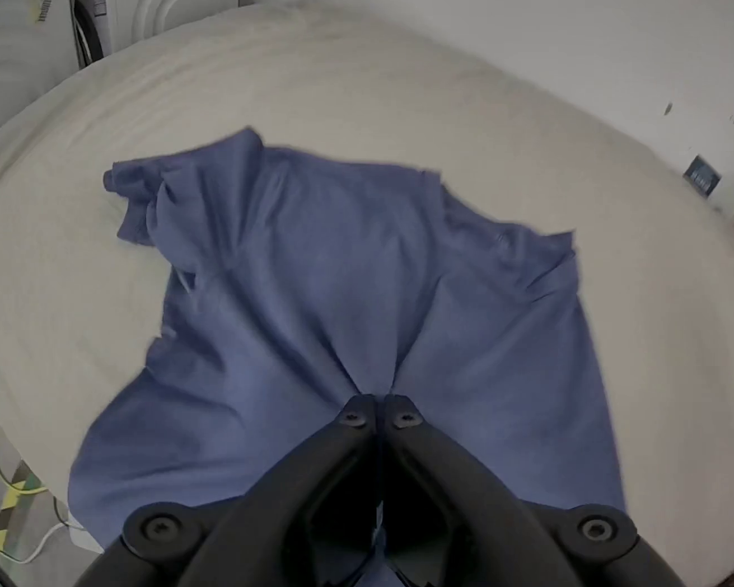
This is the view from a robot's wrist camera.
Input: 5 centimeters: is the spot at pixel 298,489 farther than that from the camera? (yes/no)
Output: yes
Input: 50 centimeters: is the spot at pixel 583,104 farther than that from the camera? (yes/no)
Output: yes
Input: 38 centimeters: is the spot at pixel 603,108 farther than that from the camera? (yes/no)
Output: yes
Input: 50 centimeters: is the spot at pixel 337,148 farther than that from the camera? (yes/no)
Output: no
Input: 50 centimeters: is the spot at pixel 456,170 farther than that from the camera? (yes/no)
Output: no
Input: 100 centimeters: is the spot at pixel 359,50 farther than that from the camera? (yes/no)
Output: no
